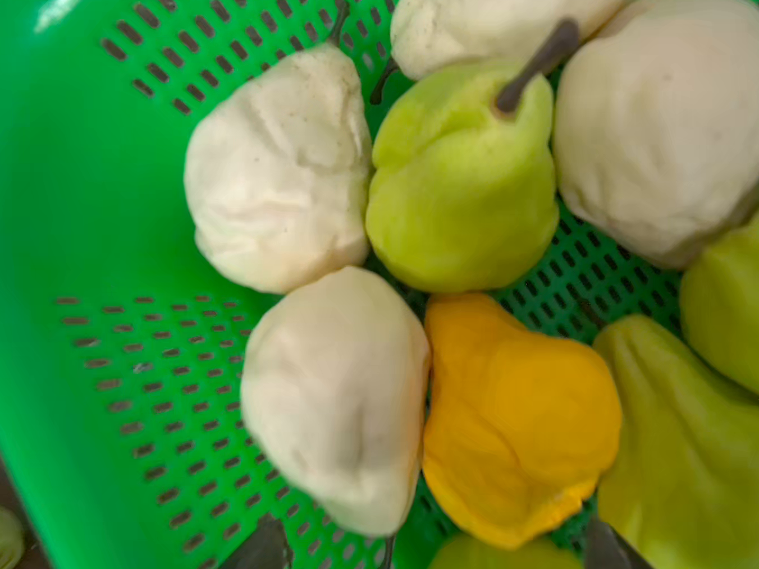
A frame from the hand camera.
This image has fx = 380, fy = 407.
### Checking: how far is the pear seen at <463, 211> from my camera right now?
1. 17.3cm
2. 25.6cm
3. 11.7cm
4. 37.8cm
3.

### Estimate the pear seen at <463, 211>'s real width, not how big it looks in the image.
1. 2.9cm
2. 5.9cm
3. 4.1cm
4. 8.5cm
2.

